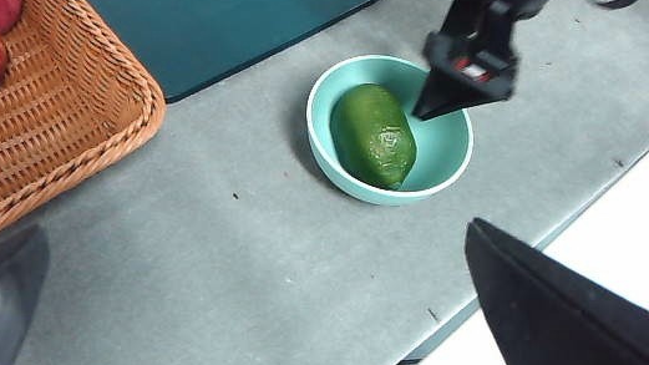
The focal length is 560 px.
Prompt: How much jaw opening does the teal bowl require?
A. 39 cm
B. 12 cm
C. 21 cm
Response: B.

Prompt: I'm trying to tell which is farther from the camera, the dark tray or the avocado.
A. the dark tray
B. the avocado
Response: A.

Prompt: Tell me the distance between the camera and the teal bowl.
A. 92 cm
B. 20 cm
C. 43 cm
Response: C.

